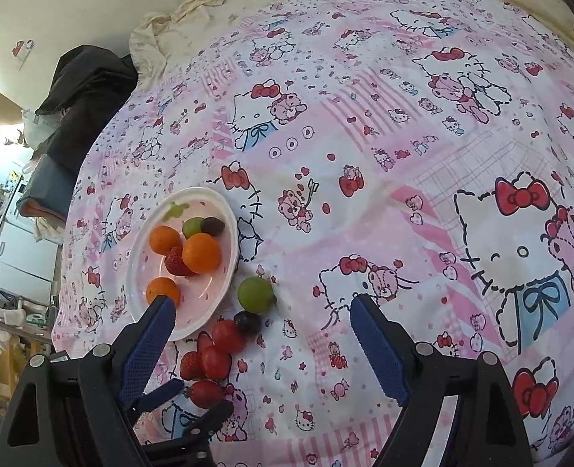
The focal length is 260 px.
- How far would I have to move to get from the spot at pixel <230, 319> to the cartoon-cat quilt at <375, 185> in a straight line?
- In the real scene, the spot at pixel <230, 319> and the cartoon-cat quilt at <375, 185> are separated by 183 mm, point to point.
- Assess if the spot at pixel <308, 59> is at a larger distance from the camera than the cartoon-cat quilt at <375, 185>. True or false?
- true
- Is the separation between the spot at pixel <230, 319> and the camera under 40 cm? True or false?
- true
